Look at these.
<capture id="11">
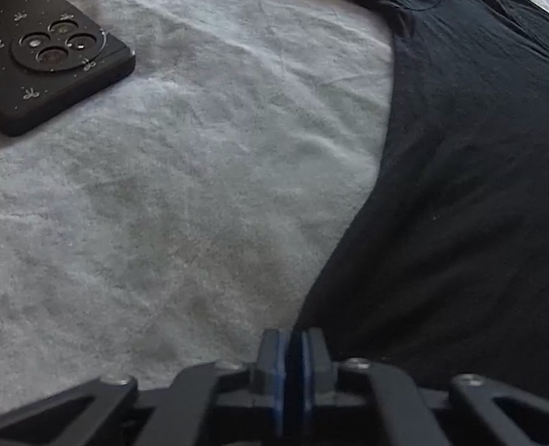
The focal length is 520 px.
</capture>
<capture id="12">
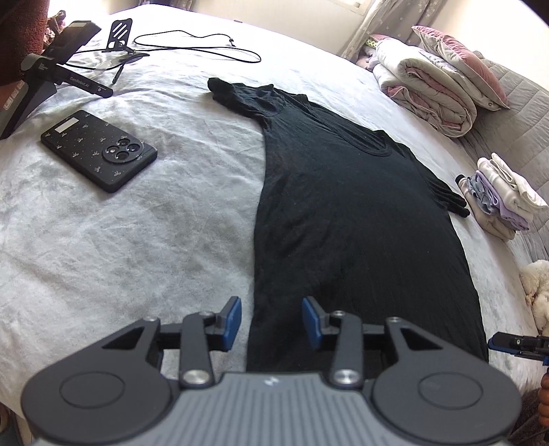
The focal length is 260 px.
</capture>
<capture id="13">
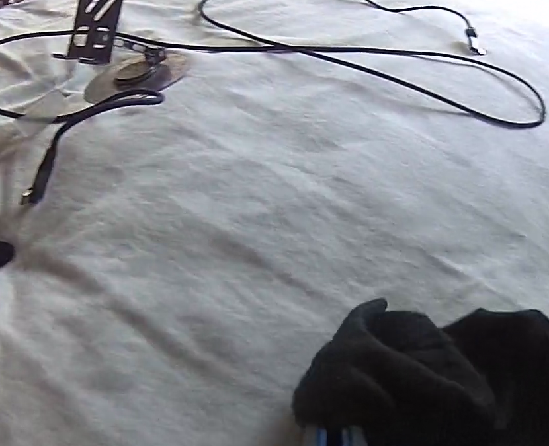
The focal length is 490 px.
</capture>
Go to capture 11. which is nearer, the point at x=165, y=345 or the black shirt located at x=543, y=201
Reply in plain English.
Going with the point at x=165, y=345.
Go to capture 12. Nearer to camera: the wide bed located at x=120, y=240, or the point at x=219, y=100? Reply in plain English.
It's the wide bed located at x=120, y=240.
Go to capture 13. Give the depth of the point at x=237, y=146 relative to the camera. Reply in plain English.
Maybe 30.4 centimetres.
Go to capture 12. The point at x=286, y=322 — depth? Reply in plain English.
The camera is 18.4 centimetres from the point at x=286, y=322.
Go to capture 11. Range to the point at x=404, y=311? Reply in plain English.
Maybe 17.6 centimetres.
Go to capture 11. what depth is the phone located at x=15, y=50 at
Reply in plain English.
Somewhere near 21.4 centimetres.
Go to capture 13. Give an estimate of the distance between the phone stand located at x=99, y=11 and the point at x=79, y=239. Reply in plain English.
Roughly 18.5 centimetres in a straight line.
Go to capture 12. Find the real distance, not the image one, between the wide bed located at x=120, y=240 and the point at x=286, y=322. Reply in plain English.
About 14.5 centimetres.
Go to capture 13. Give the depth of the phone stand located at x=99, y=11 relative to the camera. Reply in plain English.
32.0 centimetres from the camera.
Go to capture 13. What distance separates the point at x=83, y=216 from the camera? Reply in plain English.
The depth is 24.7 centimetres.
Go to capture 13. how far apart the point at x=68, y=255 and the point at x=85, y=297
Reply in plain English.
About 3.0 centimetres.
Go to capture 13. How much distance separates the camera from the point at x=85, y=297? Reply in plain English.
Roughly 20.9 centimetres.
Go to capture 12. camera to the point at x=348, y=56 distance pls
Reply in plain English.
Somewhere near 178.7 centimetres.
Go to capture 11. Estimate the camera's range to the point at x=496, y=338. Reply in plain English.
17.6 centimetres or so.
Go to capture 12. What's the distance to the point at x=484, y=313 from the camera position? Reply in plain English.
29.3 centimetres from the camera.
